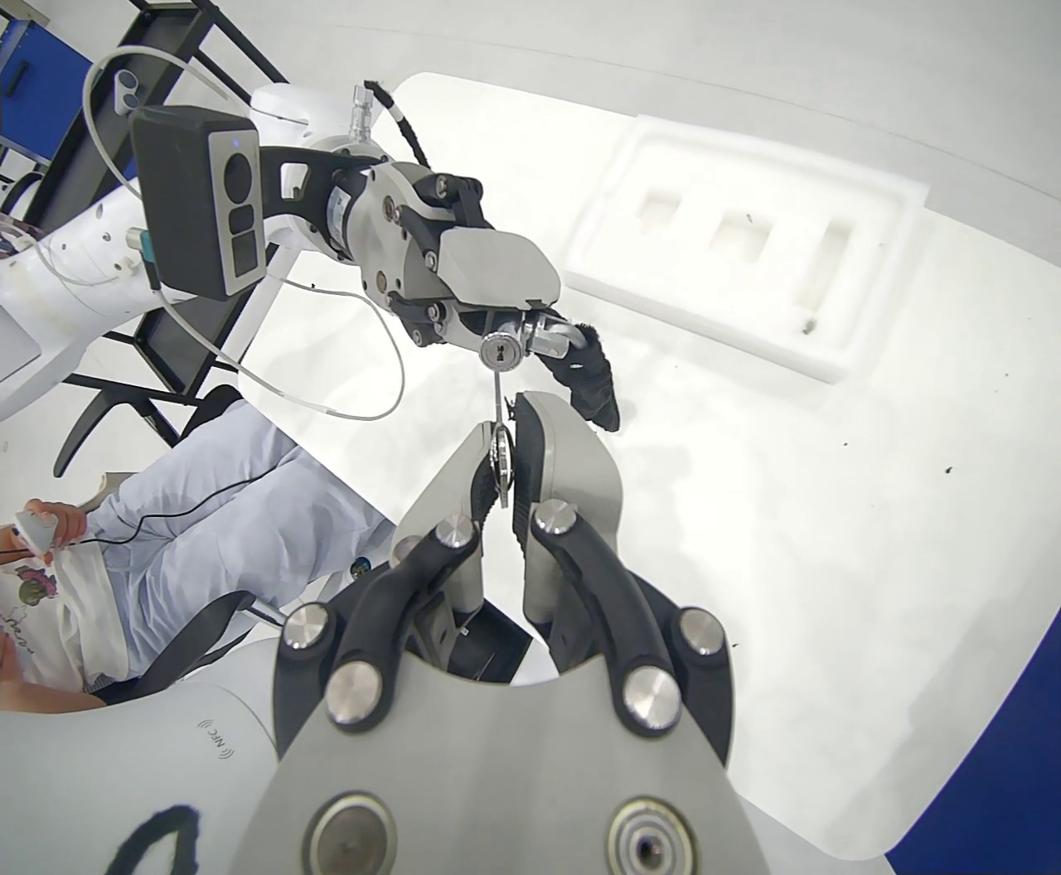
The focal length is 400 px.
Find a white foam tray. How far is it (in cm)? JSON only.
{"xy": [745, 239], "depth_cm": 40.1}
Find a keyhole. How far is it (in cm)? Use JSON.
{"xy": [501, 352], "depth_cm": 16.4}
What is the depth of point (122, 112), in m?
0.671
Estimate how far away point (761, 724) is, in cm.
35.6
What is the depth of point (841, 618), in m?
0.350
